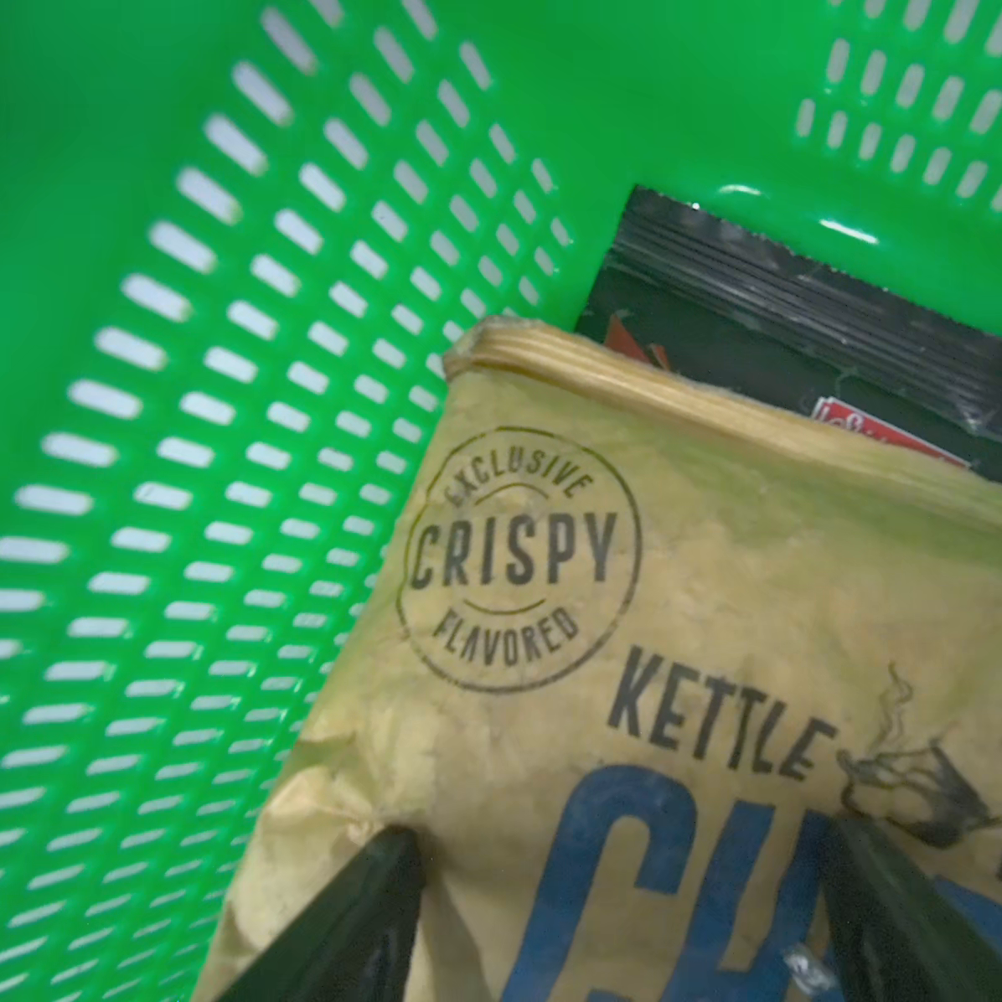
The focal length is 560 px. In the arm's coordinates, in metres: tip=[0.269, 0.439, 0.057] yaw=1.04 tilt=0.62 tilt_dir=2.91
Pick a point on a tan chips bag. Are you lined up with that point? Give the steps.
Tan chips bag: at (710, 622)
Spot straight below the gripper: (615, 846)
Offset right in the image: about 0.016 m
Offset up in the image: about 0.035 m
Image right, in the arm's axes = (cos(yaw), sin(yaw)) = (cos(1.04), sin(1.04)) = (0.506, 0.862)
Image up, in the arm's axes = (-sin(yaw), cos(yaw)) = (-0.862, 0.506)
Move = offset right * image right + offset up * image up = 0.016 * (0.506, 0.862) + 0.035 * (-0.862, 0.506) = (-0.022, 0.032) m
Target = tip + move = (0.269, 0.439) + (-0.022, 0.032) = (0.247, 0.471) m
Distance to move = sqrt((-0.022)^2 + 0.032^2) = 0.039 m
Lined up (within 0.02 m)? 0.039 >= 0.02, so no
